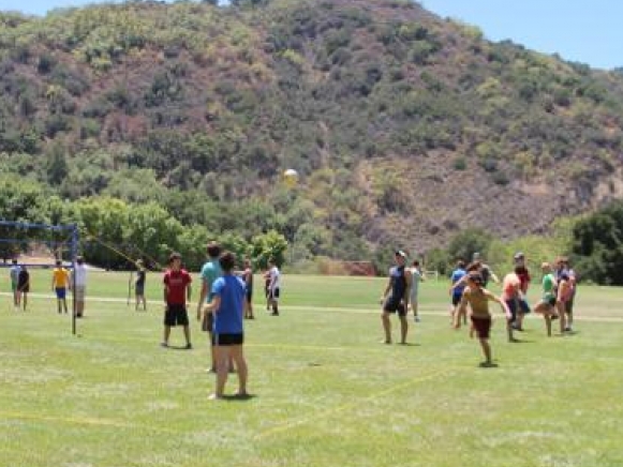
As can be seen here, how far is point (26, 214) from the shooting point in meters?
74.4

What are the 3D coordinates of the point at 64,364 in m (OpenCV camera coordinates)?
(-3.78, 2.02, 15.15)

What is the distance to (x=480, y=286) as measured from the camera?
16.5 meters

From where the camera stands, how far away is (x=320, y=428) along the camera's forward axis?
32.0 feet

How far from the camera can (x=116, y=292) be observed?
145 ft

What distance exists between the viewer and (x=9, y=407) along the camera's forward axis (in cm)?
1082

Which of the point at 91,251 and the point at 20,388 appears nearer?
the point at 20,388

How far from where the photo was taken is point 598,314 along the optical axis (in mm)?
32400

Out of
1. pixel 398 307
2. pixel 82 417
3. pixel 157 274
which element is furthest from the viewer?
pixel 157 274

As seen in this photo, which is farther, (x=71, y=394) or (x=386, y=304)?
(x=386, y=304)

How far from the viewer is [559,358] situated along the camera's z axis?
17045 mm

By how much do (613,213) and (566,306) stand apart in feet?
173

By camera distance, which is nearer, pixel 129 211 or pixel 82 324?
pixel 82 324

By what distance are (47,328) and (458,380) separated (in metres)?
11.8

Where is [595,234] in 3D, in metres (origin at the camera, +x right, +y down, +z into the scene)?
(20.92, 0.05, 73.93)

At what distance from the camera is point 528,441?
9234 millimetres

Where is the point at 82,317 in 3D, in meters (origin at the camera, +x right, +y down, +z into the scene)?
(-6.12, 2.25, 26.39)

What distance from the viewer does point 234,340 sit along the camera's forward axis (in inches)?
464

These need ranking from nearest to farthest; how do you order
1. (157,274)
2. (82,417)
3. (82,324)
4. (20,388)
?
(82,417), (20,388), (82,324), (157,274)

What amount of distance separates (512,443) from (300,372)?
5762 mm

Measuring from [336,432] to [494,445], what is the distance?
60.1 inches

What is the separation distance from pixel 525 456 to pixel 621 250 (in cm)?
6642

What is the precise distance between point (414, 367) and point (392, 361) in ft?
3.12
